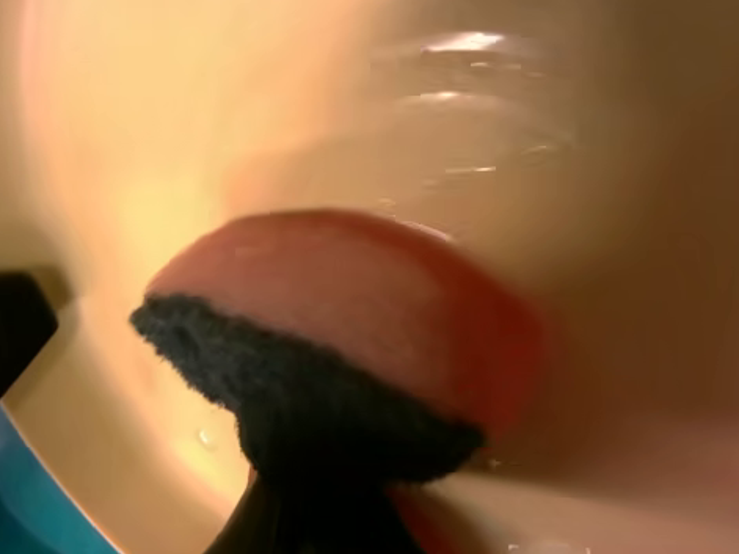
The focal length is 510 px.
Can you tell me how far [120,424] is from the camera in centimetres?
11.8

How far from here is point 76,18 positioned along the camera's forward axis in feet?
0.262

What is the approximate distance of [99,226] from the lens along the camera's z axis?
101mm

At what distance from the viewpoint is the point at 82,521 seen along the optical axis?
0.178 metres

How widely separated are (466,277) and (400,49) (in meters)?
0.034

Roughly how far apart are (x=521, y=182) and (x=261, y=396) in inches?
1.90

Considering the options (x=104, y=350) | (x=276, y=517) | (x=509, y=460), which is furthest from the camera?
(x=104, y=350)

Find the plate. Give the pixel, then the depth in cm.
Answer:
(211, 104), 8.3 cm

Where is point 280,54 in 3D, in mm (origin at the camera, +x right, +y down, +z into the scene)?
(-14, -34, 76)

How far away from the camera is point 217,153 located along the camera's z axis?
87mm

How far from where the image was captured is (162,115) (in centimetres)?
8.6

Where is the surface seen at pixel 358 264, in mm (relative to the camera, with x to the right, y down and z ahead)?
(-2, -2, 78)

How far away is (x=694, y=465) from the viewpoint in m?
0.080

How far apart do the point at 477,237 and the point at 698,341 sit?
3.2 cm

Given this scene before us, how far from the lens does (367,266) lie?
3.06 inches

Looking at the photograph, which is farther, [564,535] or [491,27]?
[564,535]

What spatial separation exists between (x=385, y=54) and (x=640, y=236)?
0.042 m
